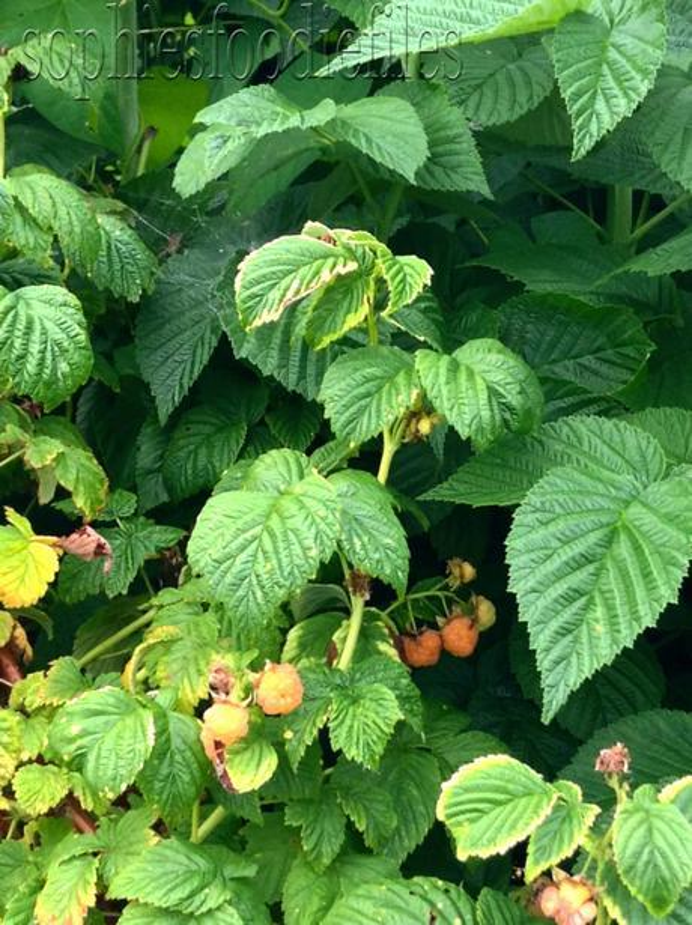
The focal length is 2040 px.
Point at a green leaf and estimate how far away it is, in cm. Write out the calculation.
Position in the image: (545, 456)
Edge pixels: (424, 495), (650, 438)
Apparent size = √((650 − 424)² + (495 − 438)²) = 233 px
Physical size ≈ 9.2 cm
Distance from the camera = focal length × physical size ÷ apparent size = 2040 × 9.2 ÷ 233 = 80.5 cm
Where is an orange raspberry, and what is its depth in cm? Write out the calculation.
Position in the image: (279, 689)
Edge pixels: (276, 715), (283, 664)
Apparent size = √((283 − 276)² + (715 − 664)²) = 51 px
Physical size ≈ 1.9 cm
Distance from the camera = focal length × physical size ÷ apparent size = 2040 × 1.9 ÷ 51 = 76.0 cm
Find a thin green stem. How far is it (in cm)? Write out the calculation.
Position in the image: (115, 639)
Edge pixels: (77, 664), (152, 614)
Apparent size = √((152 − 77)² + (664 − 614)²) = 90 px
Physical size ≈ 3.9 cm
Distance from the camera = focal length × physical size ÷ apparent size = 2040 × 3.9 ÷ 90 = 88.4 cm
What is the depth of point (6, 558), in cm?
84.0
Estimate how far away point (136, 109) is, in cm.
106.2
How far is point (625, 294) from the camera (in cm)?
92.4
